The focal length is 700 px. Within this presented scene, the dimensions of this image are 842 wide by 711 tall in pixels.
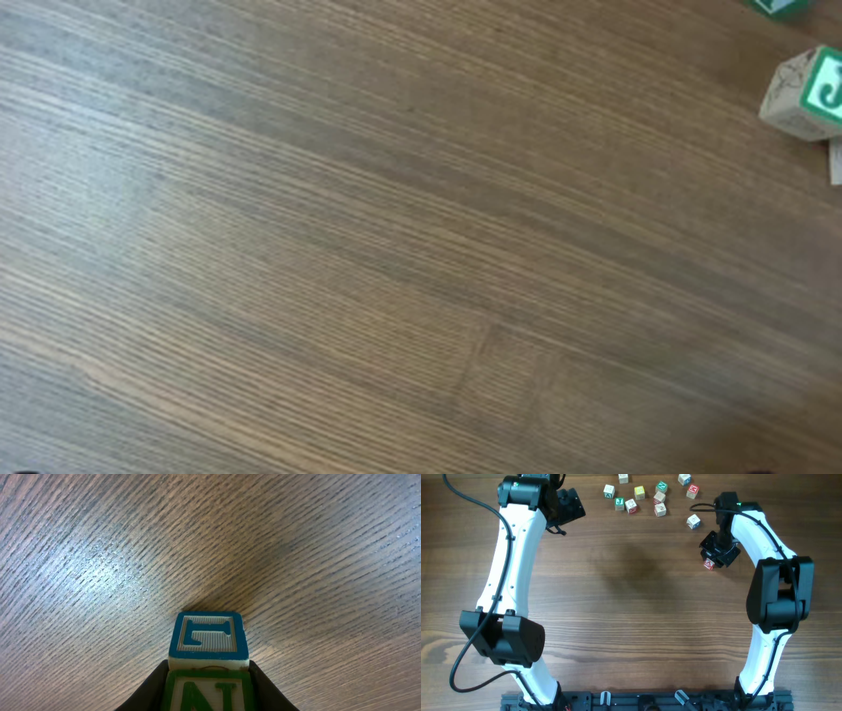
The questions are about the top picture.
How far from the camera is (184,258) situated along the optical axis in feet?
1.018

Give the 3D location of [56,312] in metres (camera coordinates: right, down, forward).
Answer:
(-0.163, 0.034, 0.303)

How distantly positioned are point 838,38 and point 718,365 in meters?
0.172

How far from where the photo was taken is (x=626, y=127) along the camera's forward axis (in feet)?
1.102

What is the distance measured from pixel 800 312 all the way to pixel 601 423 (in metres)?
0.113

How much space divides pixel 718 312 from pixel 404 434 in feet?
0.531

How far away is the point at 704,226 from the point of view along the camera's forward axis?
1.110 ft

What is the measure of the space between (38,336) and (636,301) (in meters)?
0.276

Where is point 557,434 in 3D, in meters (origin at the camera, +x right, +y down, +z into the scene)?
(0.064, 0.093, 0.327)

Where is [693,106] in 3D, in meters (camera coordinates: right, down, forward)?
(0.130, -0.062, 0.340)

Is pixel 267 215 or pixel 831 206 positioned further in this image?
pixel 831 206

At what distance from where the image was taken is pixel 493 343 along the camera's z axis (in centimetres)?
32.5

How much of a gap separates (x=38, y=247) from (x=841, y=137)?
1.229 feet

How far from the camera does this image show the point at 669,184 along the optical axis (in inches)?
13.27

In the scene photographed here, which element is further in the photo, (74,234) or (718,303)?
(718,303)

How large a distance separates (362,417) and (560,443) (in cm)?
9.4

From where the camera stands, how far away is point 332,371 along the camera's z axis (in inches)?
12.45

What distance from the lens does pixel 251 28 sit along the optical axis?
0.318 meters

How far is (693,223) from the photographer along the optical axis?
0.338 metres

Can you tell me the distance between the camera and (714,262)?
33.8cm

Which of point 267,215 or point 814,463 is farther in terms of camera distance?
point 814,463
